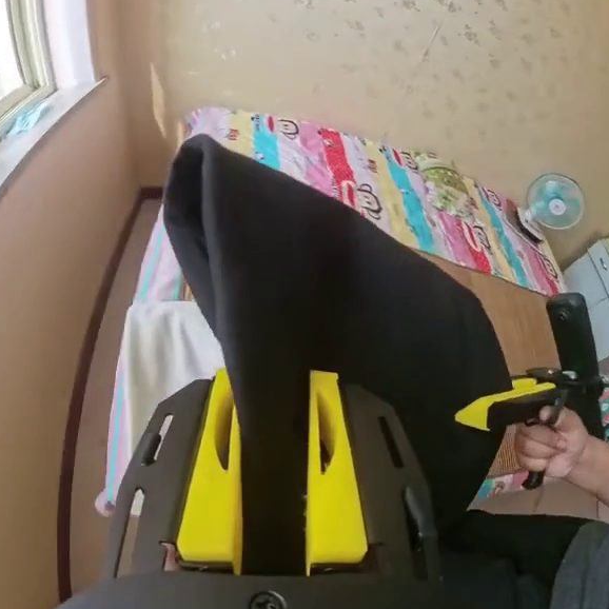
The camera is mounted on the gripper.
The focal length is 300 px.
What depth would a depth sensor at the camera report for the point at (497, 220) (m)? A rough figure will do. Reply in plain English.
The depth is 1.6 m.
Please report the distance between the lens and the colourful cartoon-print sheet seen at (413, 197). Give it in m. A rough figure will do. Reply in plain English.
That's 1.4 m.
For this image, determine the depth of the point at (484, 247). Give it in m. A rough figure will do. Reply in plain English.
I'd say 1.4 m.
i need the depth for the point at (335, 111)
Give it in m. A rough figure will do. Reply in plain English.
Around 1.5 m.
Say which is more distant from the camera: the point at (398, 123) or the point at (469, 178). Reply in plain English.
It's the point at (469, 178).
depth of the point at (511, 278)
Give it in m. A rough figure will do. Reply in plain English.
Somewhere near 1.3 m.
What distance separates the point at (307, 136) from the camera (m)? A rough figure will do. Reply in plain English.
It's roughly 1.4 m from the lens.
